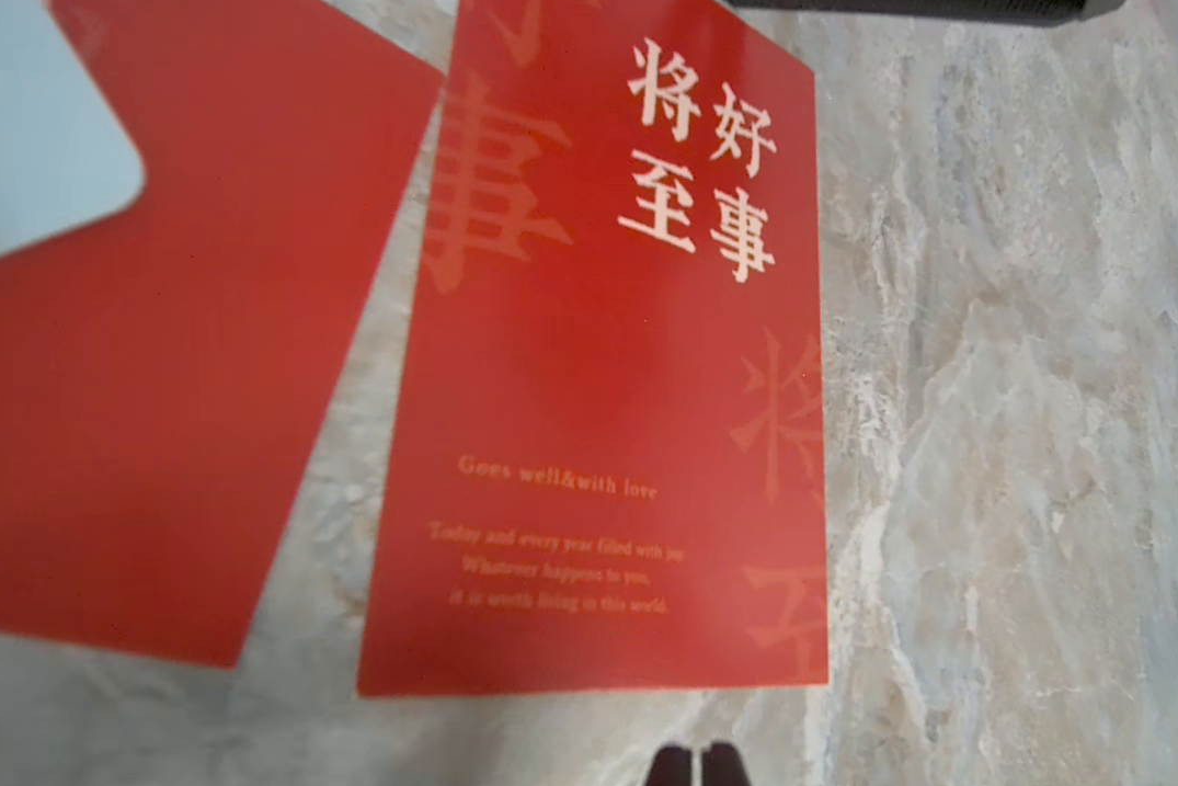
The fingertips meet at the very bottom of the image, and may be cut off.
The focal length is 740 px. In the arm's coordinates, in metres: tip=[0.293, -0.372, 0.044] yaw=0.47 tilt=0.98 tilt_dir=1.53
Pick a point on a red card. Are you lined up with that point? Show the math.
Red card: at (601, 526)
Where the gripper would land, going straight down: (586, 744)
Offset right in the image ≈ 0.001 m
Offset up in the image ≈ 0.032 m
Image right, in the arm's axes = (cos(yaw), sin(yaw)) = (cos(0.47), sin(0.47)) = (0.892, 0.453)
Image up, in the arm's axes = (-sin(yaw), cos(yaw)) = (-0.453, 0.892)
Move = offset right × image right + offset up × image up = 0.001 × (0.892, 0.453) + 0.032 × (-0.453, 0.892) = (-0.014, 0.029) m
Goal = tip + move = (0.293, -0.372) + (-0.014, 0.029) = (0.279, -0.343) m
Length of the move = √((-0.014)² + 0.029²) = 0.032 m
Lined up (within 0.02 m)? 0.032 ≥ 0.02, so no
